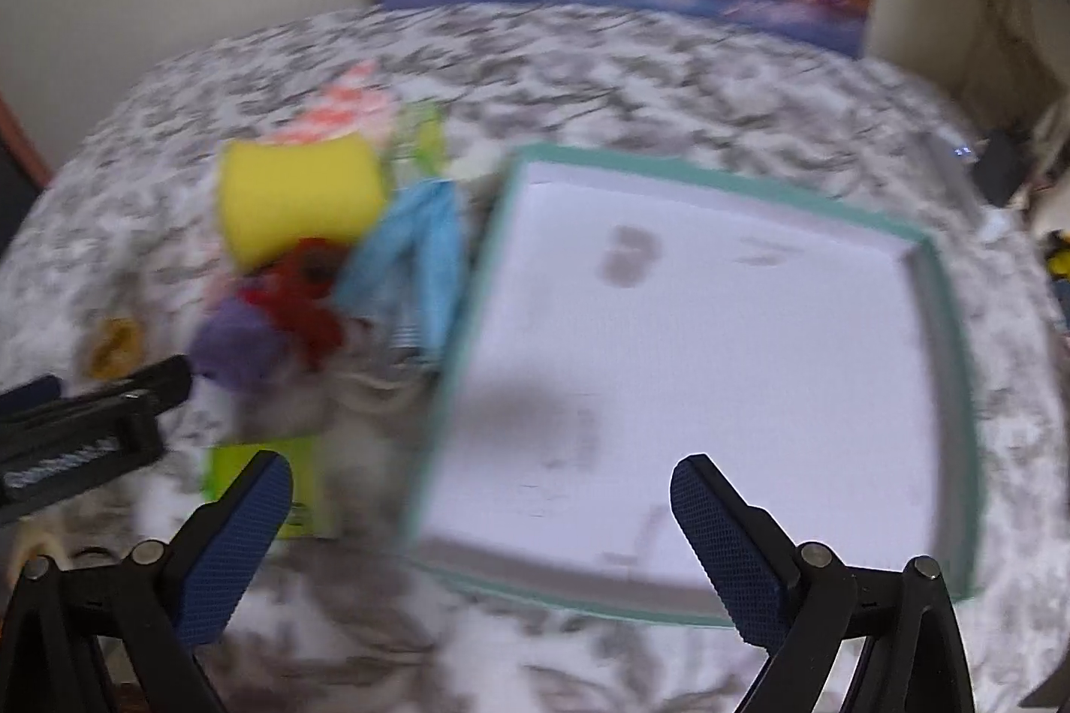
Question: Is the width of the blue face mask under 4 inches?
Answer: Yes

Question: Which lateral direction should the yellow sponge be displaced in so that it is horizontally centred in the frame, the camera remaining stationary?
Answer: Right

